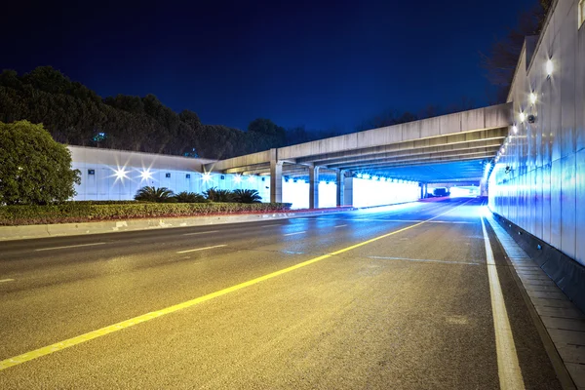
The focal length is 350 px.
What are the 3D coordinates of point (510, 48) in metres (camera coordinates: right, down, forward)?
(13.50, -9.09, 21.47)

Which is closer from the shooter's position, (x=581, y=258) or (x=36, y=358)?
(x=36, y=358)

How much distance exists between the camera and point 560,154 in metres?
6.86

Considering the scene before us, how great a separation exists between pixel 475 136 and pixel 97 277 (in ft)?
85.5

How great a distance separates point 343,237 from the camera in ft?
48.3

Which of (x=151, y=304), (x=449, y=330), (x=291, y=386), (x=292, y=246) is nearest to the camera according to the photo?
(x=291, y=386)

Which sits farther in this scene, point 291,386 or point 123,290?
point 123,290

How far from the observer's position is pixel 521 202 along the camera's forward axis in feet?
41.0

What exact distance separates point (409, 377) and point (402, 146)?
29.6m

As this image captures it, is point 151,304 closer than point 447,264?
Yes

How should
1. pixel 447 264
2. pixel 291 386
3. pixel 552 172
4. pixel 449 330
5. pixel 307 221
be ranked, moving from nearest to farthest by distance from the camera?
pixel 291 386 → pixel 449 330 → pixel 552 172 → pixel 447 264 → pixel 307 221

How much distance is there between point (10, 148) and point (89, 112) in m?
36.7

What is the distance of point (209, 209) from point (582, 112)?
24.3m

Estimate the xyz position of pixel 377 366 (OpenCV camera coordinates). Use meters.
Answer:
(0.83, 1.66, 3.37)

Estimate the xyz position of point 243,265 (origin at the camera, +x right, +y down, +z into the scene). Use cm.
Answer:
(-120, 172, 844)

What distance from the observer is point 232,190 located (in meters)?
48.6

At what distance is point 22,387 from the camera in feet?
9.50

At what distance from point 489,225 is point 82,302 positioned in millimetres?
22970

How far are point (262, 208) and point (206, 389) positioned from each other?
29.6 m

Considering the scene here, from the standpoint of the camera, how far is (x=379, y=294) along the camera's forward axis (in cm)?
594

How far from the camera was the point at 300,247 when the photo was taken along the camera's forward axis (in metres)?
11.7

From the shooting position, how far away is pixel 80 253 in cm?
1057

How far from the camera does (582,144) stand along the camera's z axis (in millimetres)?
5477
